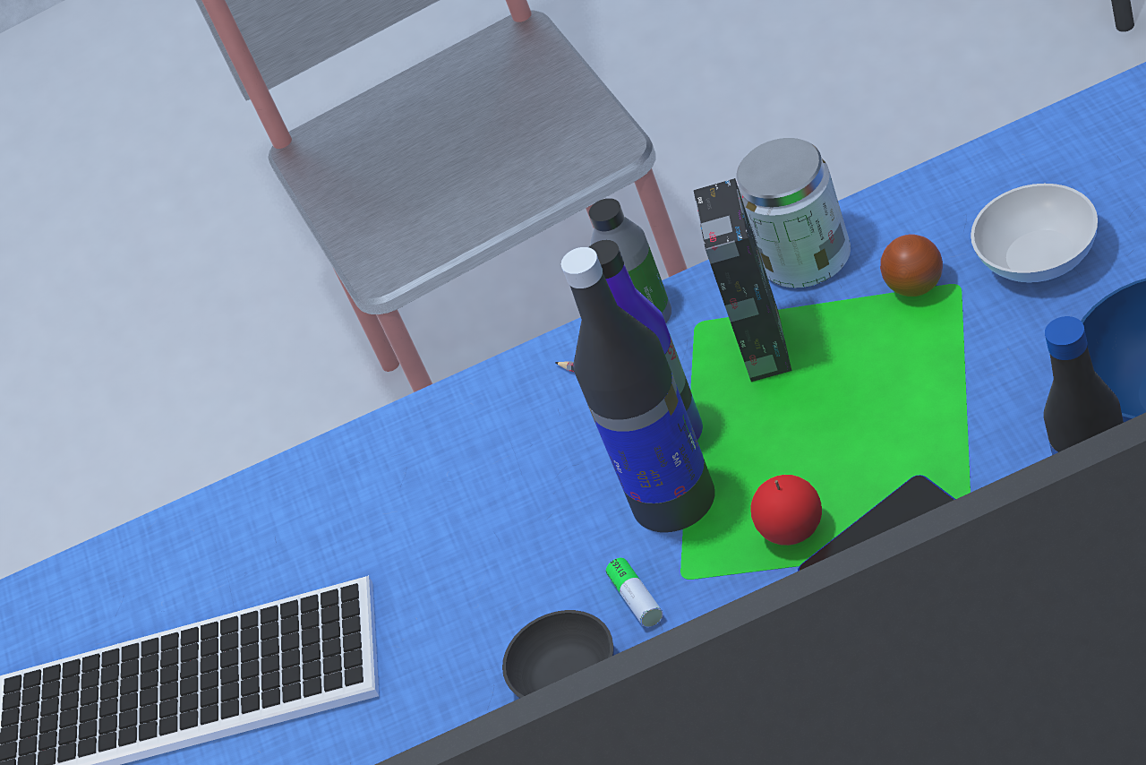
The keyboard near (x=194, y=682): less than 1.1 m from camera? Return a boolean. Answer: false
Range to the bottle near (x=636, y=405)? Answer: 2.13 m
Pixel (x=146, y=734) to the battery near (x=634, y=592), how far? Answer: 0.45 m
From where this photo was taken, how far away is the jar near (x=793, y=212)? Answer: 2.33 m
